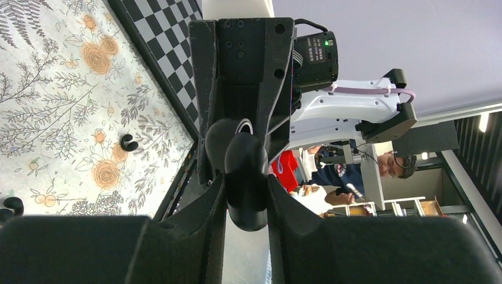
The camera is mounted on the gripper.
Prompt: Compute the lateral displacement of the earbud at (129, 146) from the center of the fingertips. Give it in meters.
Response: For the earbud at (129, 146): 0.187 m left.

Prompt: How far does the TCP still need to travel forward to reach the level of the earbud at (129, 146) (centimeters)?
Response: 16.7 cm more.

